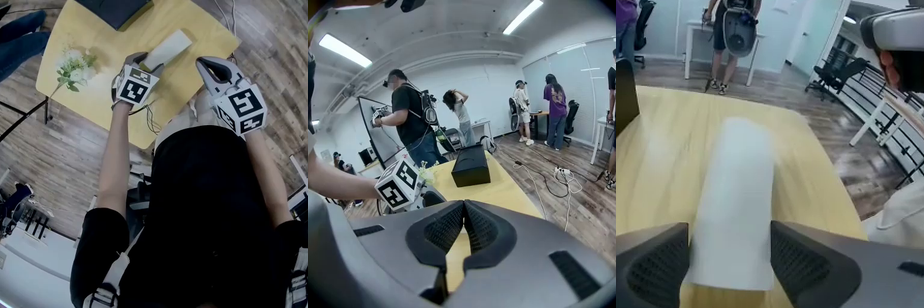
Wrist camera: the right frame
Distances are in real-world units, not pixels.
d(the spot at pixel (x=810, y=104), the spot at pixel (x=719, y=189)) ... 2.81 meters
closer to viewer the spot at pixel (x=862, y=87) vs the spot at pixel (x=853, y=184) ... the spot at pixel (x=853, y=184)
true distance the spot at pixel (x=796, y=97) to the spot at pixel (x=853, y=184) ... 1.74 meters
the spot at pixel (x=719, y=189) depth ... 0.11 meters
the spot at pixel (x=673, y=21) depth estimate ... 1.94 meters
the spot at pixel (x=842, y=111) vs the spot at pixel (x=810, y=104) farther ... the spot at pixel (x=842, y=111)
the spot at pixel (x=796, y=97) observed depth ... 2.70 meters
